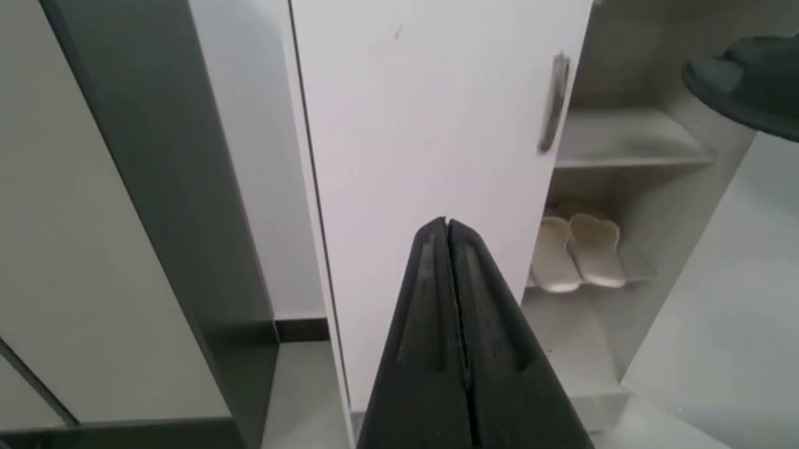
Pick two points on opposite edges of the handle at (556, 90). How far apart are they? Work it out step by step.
Physical size: about 9.2 cm
Endpoints: (545, 153), (564, 54)
Size in pixels = sqrt((564 - 545)^2 + (153 - 54)^2) = 101 px
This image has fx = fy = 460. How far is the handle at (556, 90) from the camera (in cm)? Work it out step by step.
Depth = focal length * physical size / size in pixels = 460 * 9.2 / 101 = 41.9 cm
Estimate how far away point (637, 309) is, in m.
0.75
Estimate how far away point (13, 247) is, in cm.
50.3
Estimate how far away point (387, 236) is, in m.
0.52
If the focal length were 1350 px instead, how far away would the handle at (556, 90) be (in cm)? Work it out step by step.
Depth = focal length * physical size / size in pixels = 1350 * 9.2 / 101 = 123.0 cm
